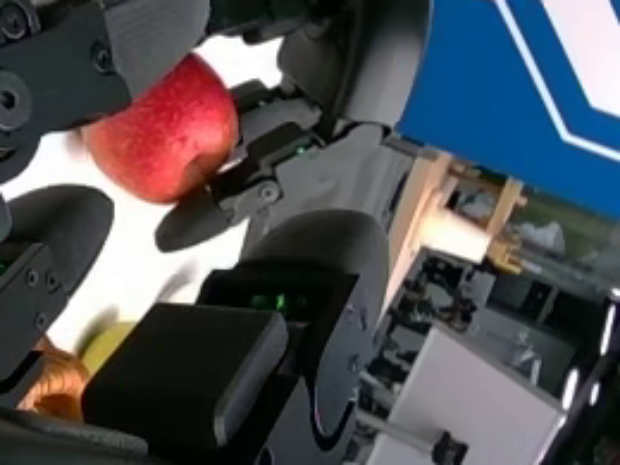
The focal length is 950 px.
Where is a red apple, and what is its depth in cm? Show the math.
Location: (160, 146)
Endpoints: (112, 177), (227, 96)
Size in pixels = sqrt((227 - 112)^2 + (177 - 96)^2) = 141 px
Actual size ≈ 6.3 cm
Depth = focal length * actual size / size in pixels = 950 * 6.3 / 141 = 42.4 cm
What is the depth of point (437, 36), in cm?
111.8
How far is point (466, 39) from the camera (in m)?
1.10
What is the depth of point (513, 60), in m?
1.09
